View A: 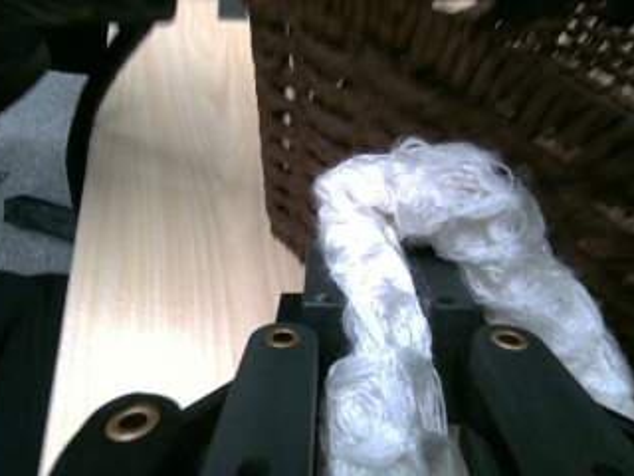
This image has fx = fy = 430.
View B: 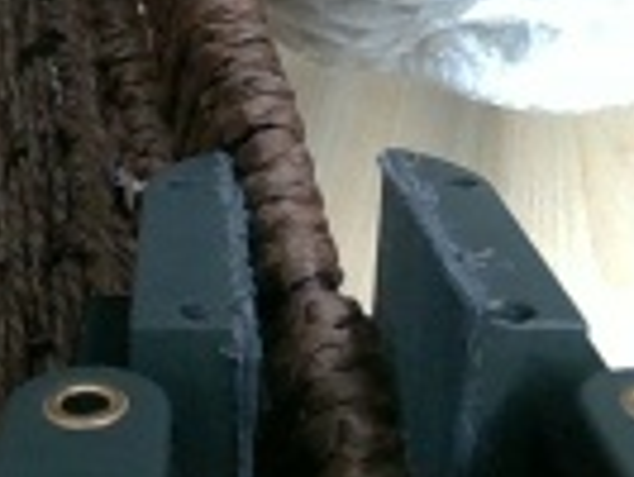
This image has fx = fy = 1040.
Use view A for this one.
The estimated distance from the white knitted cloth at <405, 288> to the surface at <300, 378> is one inch.
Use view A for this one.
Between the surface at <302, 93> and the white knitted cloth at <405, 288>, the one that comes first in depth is the white knitted cloth at <405, 288>.
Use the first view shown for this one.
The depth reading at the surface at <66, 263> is thirty-six inches.
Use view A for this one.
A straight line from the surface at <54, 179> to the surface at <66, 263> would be eleven inches long.
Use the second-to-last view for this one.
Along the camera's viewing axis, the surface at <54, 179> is forty-two inches out.
